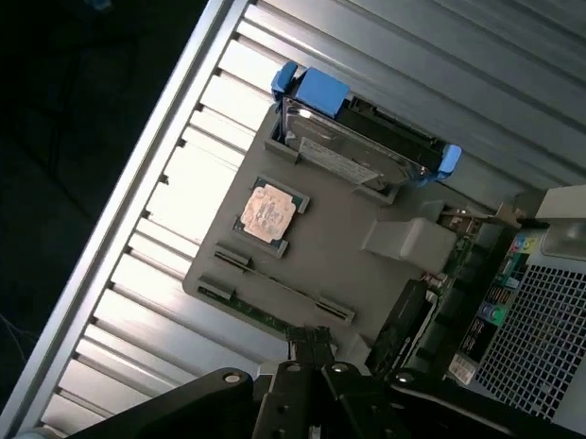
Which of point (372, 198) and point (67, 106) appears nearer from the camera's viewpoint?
point (372, 198)

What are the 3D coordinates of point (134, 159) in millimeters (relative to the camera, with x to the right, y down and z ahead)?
(-157, -60, 367)

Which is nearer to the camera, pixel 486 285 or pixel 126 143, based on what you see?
pixel 486 285

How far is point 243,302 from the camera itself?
1.172 ft

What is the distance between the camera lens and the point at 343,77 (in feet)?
1.23

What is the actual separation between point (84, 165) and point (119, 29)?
0.44 m

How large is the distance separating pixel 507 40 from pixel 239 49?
27.0 centimetres

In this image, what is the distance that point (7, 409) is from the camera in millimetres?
364

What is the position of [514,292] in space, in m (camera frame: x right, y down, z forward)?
(0.193, 0.063, 0.322)

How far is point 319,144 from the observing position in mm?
268

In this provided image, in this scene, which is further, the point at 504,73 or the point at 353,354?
the point at 504,73

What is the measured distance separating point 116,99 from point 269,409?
1.26 m

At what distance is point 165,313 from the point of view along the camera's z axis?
14.53 inches

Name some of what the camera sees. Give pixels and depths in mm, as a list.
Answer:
- rams (282, 289): 362 mm

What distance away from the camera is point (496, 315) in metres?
0.33

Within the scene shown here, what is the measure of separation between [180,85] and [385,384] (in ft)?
1.15

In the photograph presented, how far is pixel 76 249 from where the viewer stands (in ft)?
3.77

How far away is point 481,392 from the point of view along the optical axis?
30.2cm
